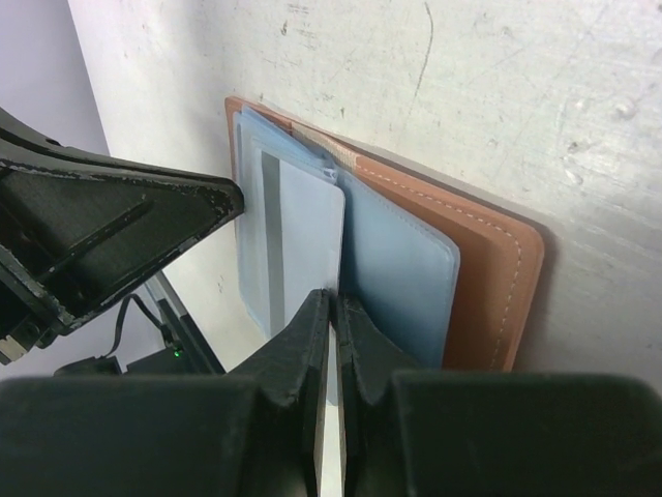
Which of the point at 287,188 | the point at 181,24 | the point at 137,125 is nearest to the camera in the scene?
the point at 287,188

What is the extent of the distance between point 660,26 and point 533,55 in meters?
0.021

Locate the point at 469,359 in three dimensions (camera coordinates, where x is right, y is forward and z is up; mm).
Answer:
(36, 116, -29)

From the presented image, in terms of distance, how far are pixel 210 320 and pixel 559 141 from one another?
0.344m

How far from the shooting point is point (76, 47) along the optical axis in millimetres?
549

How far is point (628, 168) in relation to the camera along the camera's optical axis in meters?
0.073

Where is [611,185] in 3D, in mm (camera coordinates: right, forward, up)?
(49, 76, 11)

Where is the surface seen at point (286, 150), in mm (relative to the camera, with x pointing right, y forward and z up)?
(-16, 158, 34)

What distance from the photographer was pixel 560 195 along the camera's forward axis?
0.085 m

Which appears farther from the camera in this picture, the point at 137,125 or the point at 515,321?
the point at 137,125

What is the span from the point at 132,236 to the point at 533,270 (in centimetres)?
15.4

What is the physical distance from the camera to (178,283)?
454mm

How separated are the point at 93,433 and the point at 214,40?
19.9 cm

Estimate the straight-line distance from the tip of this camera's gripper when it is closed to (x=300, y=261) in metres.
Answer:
0.026

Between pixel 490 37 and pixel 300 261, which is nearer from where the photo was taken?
pixel 490 37

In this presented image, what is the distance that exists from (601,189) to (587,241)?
0.010m

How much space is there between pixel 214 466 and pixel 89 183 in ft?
0.565

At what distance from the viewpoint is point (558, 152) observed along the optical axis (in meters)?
0.083

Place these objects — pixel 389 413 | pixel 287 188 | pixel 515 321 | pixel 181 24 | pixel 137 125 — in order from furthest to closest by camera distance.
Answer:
pixel 137 125, pixel 181 24, pixel 287 188, pixel 515 321, pixel 389 413

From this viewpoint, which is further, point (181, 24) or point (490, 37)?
point (181, 24)

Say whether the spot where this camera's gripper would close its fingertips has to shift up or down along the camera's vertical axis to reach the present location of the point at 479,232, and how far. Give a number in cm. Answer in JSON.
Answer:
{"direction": "up", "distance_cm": 2.2}

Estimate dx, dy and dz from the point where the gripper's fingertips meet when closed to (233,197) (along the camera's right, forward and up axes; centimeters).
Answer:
(-4.2, 4.2, 4.0)

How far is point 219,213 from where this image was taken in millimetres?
190

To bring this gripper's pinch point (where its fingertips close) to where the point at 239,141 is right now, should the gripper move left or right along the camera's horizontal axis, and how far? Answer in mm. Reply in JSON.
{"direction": "left", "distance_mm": 39}

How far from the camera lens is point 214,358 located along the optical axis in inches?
17.51

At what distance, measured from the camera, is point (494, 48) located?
8.7 cm

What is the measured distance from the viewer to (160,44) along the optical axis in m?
0.263
